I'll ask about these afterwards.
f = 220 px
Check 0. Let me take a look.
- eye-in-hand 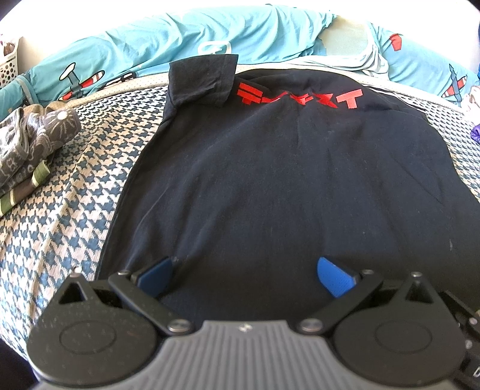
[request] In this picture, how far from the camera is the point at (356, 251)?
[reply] 14.8 cm.
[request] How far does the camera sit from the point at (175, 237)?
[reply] 16.1 cm.
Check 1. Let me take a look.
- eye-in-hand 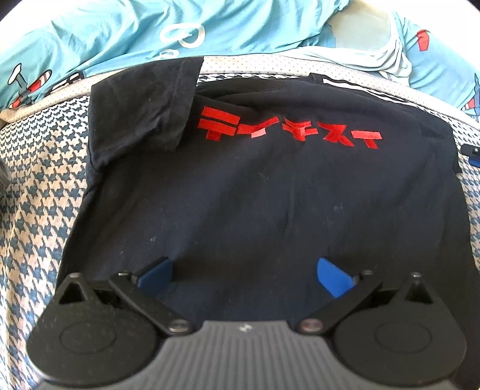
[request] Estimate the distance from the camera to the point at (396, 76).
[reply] 29.9 cm.
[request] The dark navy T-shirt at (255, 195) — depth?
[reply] 17.5 cm.
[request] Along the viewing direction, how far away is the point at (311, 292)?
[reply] 13.9 cm.
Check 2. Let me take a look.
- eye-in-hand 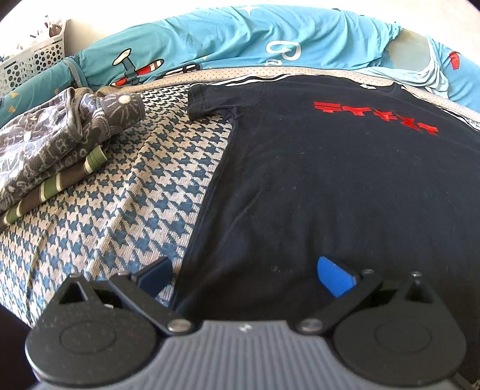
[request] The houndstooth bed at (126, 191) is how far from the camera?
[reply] 19.5 cm.
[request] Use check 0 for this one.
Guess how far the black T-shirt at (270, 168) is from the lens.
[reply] 21.3 cm.
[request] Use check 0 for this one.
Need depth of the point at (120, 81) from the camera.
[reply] 39.1 cm.
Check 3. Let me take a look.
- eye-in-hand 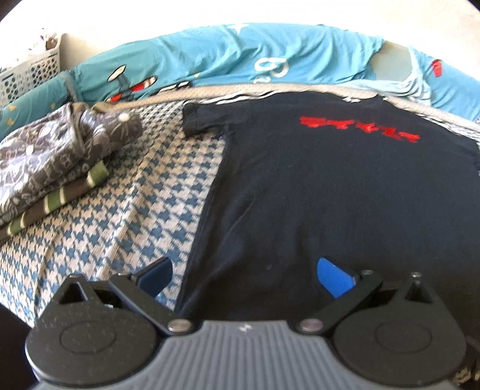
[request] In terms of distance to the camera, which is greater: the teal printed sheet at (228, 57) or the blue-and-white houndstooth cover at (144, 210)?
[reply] The teal printed sheet.
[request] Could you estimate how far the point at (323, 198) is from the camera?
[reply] 21.3 cm.
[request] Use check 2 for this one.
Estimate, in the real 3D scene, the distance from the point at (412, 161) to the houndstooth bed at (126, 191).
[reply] 31.2 cm.
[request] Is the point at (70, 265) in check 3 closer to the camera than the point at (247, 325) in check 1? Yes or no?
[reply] No.
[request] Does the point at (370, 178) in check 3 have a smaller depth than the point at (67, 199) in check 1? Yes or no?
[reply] No.
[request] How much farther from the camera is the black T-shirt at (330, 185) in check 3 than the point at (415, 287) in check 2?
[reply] 15.4 cm.
